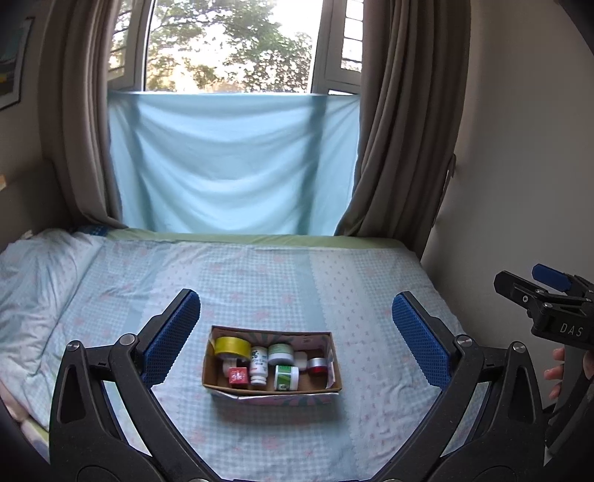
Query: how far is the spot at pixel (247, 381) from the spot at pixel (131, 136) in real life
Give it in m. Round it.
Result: approx 1.17 m
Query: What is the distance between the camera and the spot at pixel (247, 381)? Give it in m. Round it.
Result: It's about 0.40 m away.
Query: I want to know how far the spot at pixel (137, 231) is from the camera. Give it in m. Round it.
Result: 0.91 m, roughly.
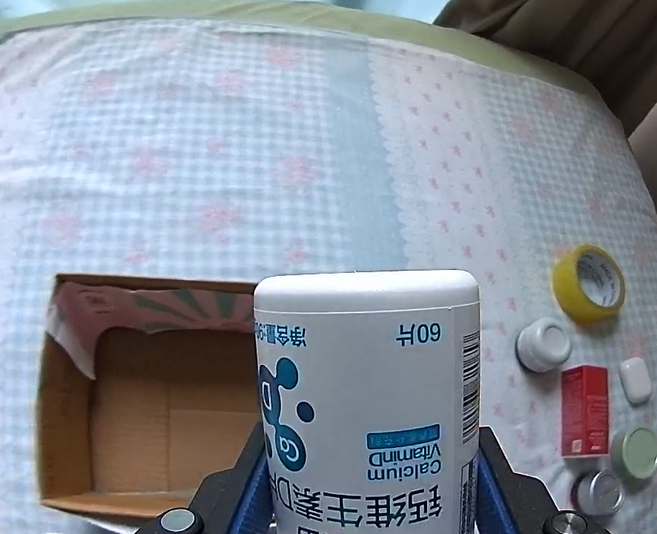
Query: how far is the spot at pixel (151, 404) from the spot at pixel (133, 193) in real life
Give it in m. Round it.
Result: approx 0.22 m
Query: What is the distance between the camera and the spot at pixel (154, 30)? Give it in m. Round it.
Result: It's about 0.56 m away.
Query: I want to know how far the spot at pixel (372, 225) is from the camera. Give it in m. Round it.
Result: 0.49 m, roughly.
